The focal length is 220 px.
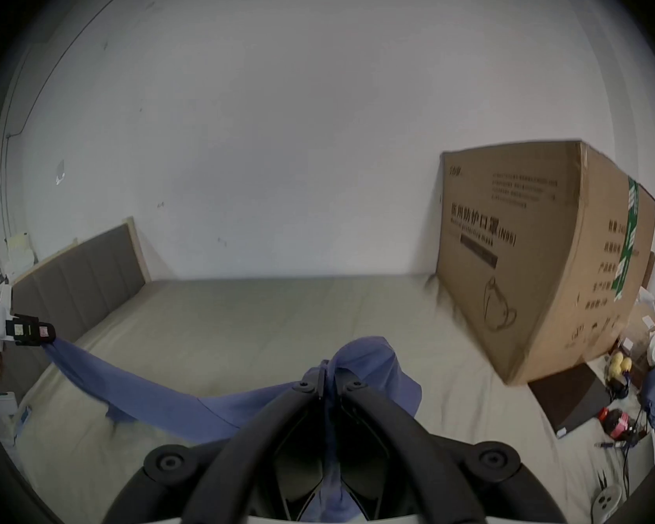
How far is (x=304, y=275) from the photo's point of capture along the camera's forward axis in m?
0.938

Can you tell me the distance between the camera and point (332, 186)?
2.633ft

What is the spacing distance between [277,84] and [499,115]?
2.903ft

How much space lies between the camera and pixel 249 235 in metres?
0.902

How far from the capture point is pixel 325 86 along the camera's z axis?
0.657 meters

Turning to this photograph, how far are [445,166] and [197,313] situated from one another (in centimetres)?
104.4

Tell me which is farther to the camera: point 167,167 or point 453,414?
point 167,167

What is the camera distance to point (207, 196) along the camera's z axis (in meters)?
0.853

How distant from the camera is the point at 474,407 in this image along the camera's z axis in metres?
0.307

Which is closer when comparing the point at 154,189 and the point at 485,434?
the point at 485,434

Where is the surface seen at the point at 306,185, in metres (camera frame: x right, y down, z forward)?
(-0.080, -0.291, 0.809)

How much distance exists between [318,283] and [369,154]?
52.4cm

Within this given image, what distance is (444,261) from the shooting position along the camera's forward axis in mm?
782

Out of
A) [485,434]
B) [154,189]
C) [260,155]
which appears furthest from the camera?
[154,189]

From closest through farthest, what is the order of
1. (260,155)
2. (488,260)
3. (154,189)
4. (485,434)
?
1. (485,434)
2. (488,260)
3. (260,155)
4. (154,189)

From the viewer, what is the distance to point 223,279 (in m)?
0.957

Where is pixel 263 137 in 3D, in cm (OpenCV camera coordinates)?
(-24.6, -47.8, 74.8)

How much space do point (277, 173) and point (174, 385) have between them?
0.766 m

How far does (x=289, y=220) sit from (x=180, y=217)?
54.6 cm

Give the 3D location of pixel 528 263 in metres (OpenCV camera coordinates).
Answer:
(0.391, -0.003, 0.316)

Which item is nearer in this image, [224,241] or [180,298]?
[180,298]

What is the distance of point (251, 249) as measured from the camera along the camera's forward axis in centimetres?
92.4

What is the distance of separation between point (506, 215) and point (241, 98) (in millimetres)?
961
